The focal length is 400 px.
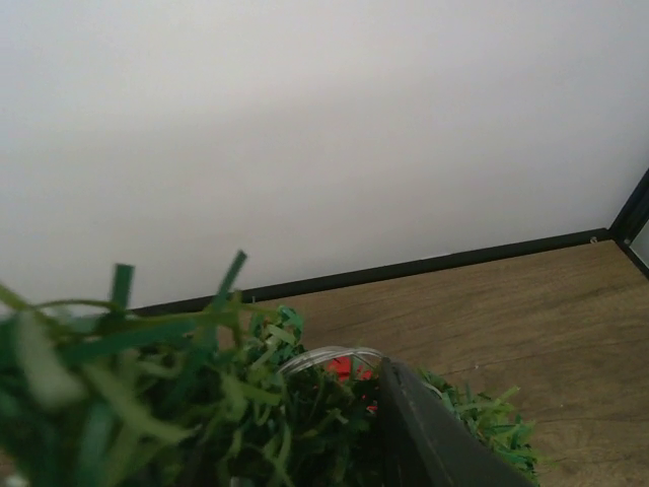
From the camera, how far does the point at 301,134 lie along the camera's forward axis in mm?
478

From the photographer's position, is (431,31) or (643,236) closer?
(431,31)

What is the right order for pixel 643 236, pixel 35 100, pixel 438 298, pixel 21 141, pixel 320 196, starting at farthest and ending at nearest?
pixel 643 236 > pixel 438 298 > pixel 320 196 > pixel 21 141 > pixel 35 100

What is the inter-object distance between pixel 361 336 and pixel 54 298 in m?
0.49

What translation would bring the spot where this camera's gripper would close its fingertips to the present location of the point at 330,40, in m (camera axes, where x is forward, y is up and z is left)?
(0.308, 0.243, -0.006)

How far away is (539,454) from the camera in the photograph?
0.45 m

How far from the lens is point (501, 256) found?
26.61 inches

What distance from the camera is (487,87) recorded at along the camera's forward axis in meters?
0.47

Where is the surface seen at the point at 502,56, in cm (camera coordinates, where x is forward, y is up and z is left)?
(44.2, 21.1, -20.3)

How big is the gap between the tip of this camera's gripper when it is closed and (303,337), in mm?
504

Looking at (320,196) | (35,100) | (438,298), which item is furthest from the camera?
(438,298)

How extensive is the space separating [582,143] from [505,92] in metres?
0.17

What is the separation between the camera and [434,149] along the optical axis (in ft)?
1.72

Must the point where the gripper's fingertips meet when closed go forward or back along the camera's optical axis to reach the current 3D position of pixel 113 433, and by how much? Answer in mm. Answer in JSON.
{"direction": "back", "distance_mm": 28}

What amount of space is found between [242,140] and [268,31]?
0.13 meters

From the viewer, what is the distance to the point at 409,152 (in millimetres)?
520

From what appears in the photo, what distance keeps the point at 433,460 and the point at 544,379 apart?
1.790ft

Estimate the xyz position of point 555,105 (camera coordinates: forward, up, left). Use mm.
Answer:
(500, 177, -297)

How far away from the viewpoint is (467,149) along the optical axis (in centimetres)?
53.1

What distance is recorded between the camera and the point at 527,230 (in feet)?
2.22

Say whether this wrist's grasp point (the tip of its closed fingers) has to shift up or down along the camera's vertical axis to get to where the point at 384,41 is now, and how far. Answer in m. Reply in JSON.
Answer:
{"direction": "up", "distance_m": 0.246}

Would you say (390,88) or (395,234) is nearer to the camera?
(390,88)

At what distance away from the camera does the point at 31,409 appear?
0.213 feet

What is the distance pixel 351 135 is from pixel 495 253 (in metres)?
0.36

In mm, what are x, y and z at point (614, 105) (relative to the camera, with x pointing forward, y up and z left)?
(513, 181, -382)

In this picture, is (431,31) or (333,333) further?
(333,333)

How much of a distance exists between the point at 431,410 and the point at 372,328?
53.0 centimetres
